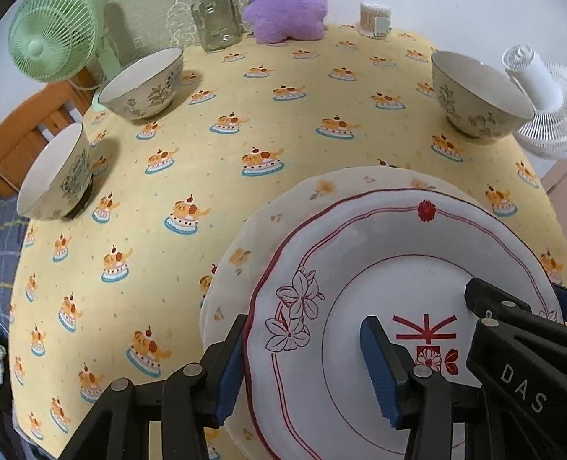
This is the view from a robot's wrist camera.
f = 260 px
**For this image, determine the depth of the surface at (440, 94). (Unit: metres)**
0.196 metres

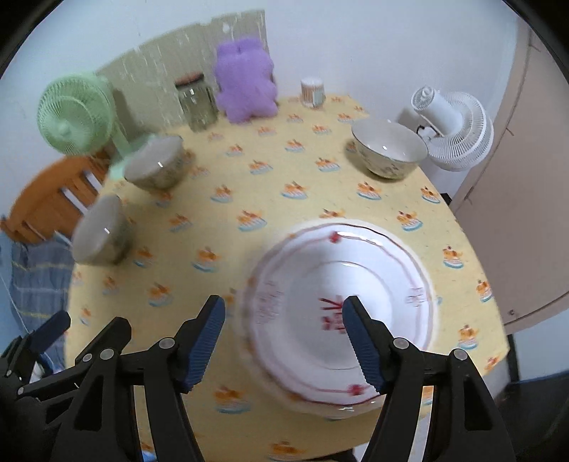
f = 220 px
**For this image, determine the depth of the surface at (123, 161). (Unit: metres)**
0.417 metres

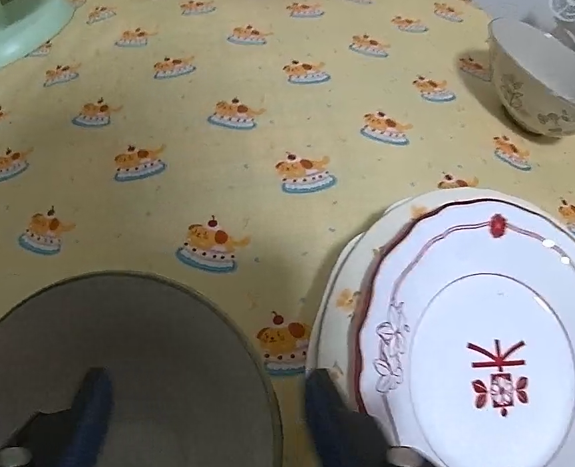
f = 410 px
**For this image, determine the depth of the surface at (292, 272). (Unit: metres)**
0.236 metres

